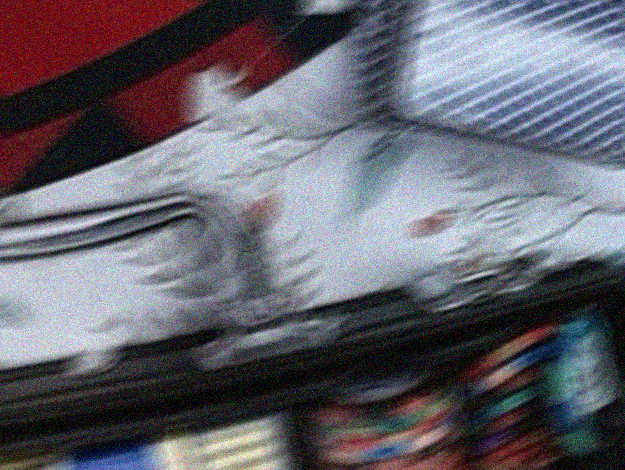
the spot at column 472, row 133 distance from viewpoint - 176 millimetres
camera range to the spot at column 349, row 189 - 204 millimetres
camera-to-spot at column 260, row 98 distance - 194 millimetres
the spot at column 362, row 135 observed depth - 201 millimetres
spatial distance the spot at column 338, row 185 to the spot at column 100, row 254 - 68 millimetres
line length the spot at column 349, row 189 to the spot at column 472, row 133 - 42 millimetres
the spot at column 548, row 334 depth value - 187 millimetres
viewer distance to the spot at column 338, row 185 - 203 millimetres
